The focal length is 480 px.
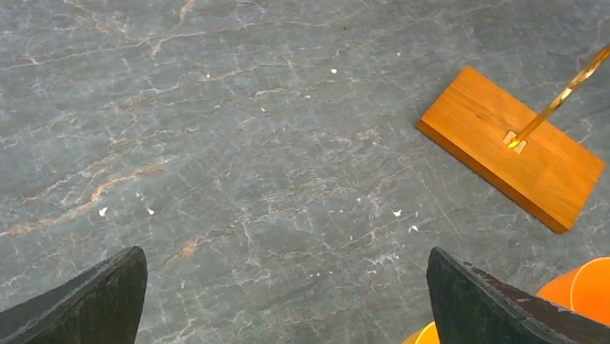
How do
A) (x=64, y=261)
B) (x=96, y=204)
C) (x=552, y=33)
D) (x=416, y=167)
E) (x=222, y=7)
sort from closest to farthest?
(x=64, y=261) → (x=96, y=204) → (x=416, y=167) → (x=222, y=7) → (x=552, y=33)

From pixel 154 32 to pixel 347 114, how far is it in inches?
10.25

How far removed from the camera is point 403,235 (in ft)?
1.718

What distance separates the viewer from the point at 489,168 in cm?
56.0

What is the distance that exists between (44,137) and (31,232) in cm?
10.8

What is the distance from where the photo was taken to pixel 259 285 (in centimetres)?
47.1

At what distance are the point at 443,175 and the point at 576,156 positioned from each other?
171mm

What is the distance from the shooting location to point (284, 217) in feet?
1.675

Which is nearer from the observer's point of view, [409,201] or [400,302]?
[400,302]

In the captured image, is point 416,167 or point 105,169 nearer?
point 105,169

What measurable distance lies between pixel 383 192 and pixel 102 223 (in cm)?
30.4

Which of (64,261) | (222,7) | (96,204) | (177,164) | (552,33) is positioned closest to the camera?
(64,261)

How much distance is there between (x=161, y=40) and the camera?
0.593m

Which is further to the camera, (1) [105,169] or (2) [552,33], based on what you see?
(2) [552,33]

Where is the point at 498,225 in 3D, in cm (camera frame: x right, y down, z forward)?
(22.3, 6.3, 55.0)

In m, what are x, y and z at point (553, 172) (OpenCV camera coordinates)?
(0.296, 0.001, 0.572)

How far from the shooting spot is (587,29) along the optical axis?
0.736 metres

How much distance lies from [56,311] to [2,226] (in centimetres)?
44.2

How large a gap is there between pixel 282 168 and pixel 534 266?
11.99 inches

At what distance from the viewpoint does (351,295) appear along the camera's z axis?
48.2 cm

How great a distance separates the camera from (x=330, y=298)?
0.477m

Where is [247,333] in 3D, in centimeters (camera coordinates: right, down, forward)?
(-5.6, 15.6, 44.7)

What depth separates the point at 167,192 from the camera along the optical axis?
0.501 meters
